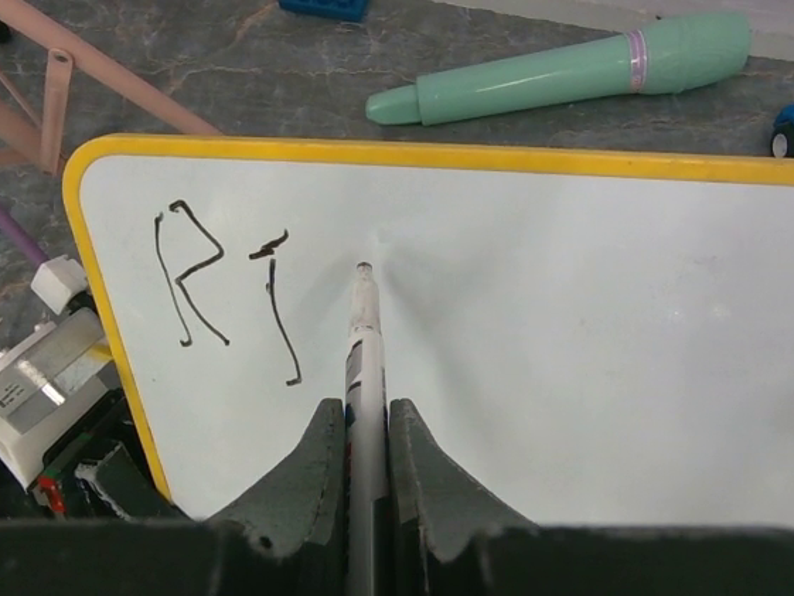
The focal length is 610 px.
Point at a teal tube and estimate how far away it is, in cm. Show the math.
Location: (670, 57)
Opposite edges: (379, 123), (748, 38)
Size in the image = sqrt((748 - 379)**2 + (123 - 38)**2) = 379 px
Physical size ~ 23.0 cm
Distance from the camera = focal length * physical size / size in the image = 610 * 23.0 / 379 = 37.0 cm
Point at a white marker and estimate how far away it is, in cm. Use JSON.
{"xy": [365, 414], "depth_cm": 12.5}
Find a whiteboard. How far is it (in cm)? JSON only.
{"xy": [682, 350], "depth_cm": 18.4}
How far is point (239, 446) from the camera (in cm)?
25.7
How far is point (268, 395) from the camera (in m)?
0.24
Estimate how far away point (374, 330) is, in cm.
15.1
